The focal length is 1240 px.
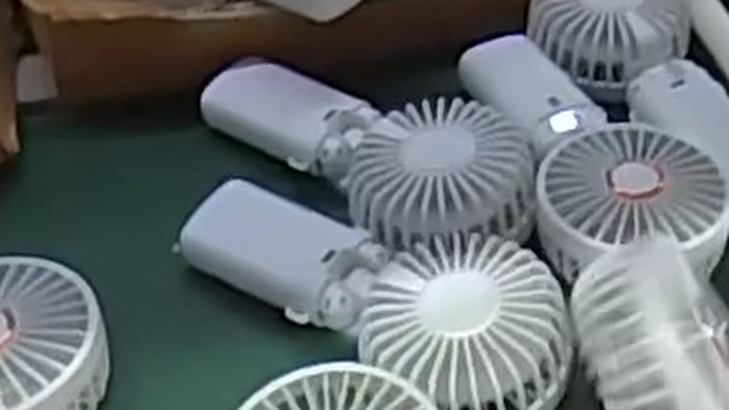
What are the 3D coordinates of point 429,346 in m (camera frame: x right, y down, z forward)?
(0.026, 0.055, 0.495)

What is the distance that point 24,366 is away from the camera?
49.9 cm

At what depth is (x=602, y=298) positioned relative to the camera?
0.465 meters

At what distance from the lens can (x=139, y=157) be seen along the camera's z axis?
63.9 cm

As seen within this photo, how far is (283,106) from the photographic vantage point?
0.624m

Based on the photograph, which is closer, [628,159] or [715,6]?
[628,159]

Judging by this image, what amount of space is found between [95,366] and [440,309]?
0.455 feet

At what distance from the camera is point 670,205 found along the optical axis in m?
0.538

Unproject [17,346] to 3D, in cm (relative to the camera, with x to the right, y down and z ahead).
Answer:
(-13.4, 5.4, 50.5)

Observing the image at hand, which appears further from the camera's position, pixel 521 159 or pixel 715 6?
pixel 715 6

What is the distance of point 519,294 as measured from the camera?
0.509m

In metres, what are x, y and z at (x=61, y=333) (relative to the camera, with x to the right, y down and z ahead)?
(-0.119, 0.050, 0.511)

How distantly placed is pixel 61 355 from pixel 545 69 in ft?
0.910

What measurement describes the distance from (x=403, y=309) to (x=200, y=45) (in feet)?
0.677

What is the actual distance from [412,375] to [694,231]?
5.58 inches

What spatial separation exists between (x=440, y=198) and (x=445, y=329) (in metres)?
0.077

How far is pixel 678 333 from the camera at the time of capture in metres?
0.444

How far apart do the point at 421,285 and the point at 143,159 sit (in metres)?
0.191

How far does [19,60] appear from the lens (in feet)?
2.251

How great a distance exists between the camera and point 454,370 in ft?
1.613
